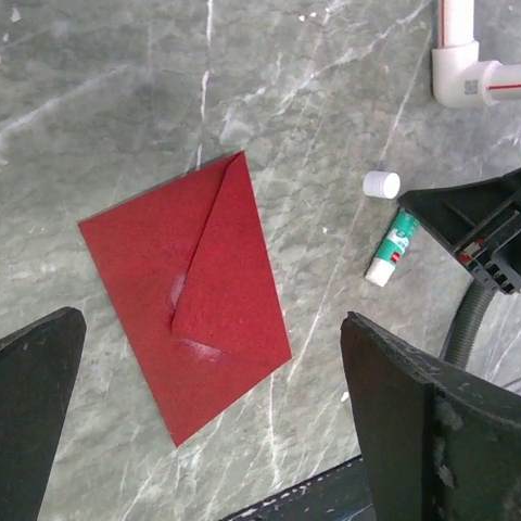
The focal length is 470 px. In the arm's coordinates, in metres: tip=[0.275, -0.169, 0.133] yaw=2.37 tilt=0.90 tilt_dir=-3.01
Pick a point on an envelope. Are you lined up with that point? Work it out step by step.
Envelope: pixel (175, 243)
Going straight down, the gripper lands at: (74, 255)
Gap right in the picture ≈ 0.059 m
Gap up in the picture ≈ 0.001 m
Picture right, in the arm's axes = (cos(yaw), sin(yaw)) = (cos(2.37), sin(2.37)) = (-0.717, 0.697)
Picture up, in the arm's axes = (-sin(yaw), cos(yaw)) = (-0.697, -0.717)
Move = gap right * picture right + gap up * picture up = 0.059 * (-0.717, 0.697) + 0.001 * (-0.697, -0.717) = (-0.043, 0.040) m
New position = tip + move = (0.275, -0.169) + (-0.043, 0.040) = (0.232, -0.129) m
Length of the move = sqrt((-0.043)^2 + 0.040^2) = 0.059 m
Lined up (within 0.02 m)? 0.059 >= 0.02, so no
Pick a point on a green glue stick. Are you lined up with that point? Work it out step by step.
Green glue stick: pixel (395, 243)
Going straight down, the gripper lands at: (74, 255)
Gap right in the picture ≈ 0.264 m
Gap up in the picture ≈ -0.018 m (measured in the arm's xy plane; from this camera angle, the point appears above the landing spot)
Picture right, in the arm's axes = (cos(yaw), sin(yaw)) = (cos(2.37), sin(2.37)) = (-0.717, 0.697)
Picture up, in the arm's axes = (-sin(yaw), cos(yaw)) = (-0.697, -0.717)
Move = gap right * picture right + gap up * picture up = 0.264 * (-0.717, 0.697) + (-0.018) * (-0.697, -0.717) = (-0.177, 0.197) m
New position = tip + move = (0.275, -0.169) + (-0.177, 0.197) = (0.098, 0.028) m
Length of the move = sqrt((-0.177)^2 + 0.197^2) = 0.265 m
Lined up (within 0.02 m)? 0.265 >= 0.02, so no
